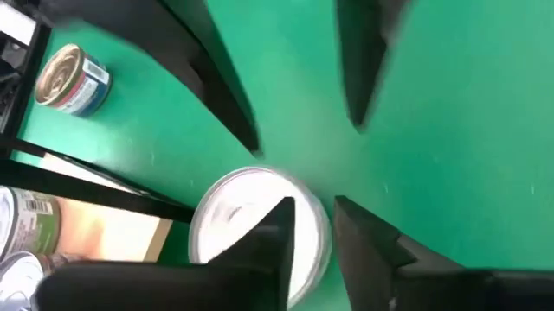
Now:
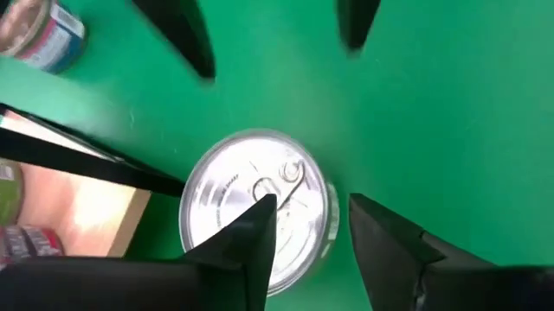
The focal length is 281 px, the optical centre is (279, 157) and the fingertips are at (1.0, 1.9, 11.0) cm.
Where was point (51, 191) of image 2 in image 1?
[84, 224]
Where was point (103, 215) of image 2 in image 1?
[131, 243]
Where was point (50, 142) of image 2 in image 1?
[83, 180]
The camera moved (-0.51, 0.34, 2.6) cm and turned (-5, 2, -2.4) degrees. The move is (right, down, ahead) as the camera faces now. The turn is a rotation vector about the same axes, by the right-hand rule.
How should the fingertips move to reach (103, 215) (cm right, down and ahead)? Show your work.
In image 1: (131, 243)
Lens distortion: small
Corrected for the turn = (131, 243) rotated by (5, -2, 2.4) degrees = (119, 212)
Shift in x = 119 − 103 = 16 px
Pixels from centre = 119 − 279 = -160 px
Depth = (focal length × move right − pixels from centre × move ahead) / shift = (281 × (-0.51) − (-160) × 2.6) / 16 = (-143.31 − (-416)) / 16 = 272.69 / 16 = 17.0 cm
Right of the camera = (x − centre x) × depth / focal length = (103 − 279) × 17.0 / 281 = -10.6 cm
Down from the camera = (y − centre y) × depth / focal length = (215 − 157) × 17.0 / 281 = 3.5 cm
From the fingertips = (right, down, depth) − fingertips = (-10.6, 3.5, 17.0) − (1.0, 1.9, 11.0) = (-11.6, 1.6, 6.0) cm
Between the fingers? no
